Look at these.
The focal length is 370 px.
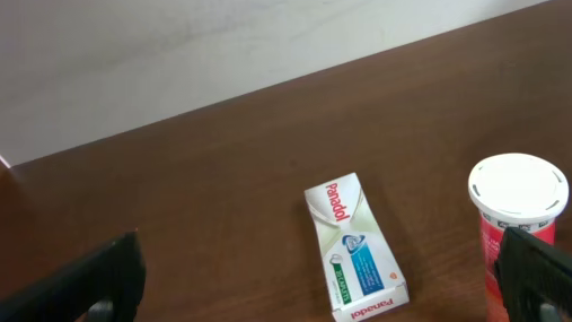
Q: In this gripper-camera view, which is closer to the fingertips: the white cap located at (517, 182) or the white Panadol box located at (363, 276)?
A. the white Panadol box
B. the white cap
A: B
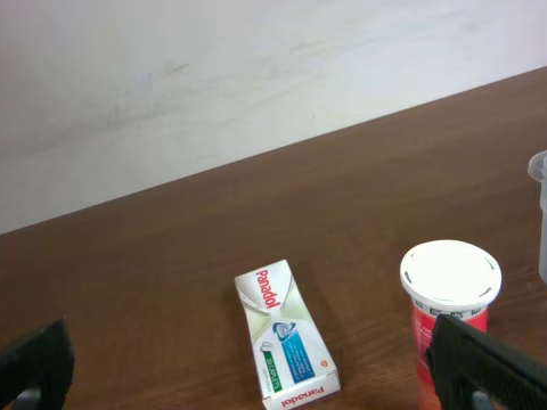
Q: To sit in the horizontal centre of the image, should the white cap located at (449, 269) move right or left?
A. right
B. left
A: B
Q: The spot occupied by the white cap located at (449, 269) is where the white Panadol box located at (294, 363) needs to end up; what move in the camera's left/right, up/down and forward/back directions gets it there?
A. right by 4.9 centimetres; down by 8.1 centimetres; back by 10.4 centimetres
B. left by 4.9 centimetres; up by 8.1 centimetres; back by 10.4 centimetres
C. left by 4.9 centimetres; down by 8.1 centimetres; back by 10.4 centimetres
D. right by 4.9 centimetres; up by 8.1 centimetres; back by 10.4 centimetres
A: D
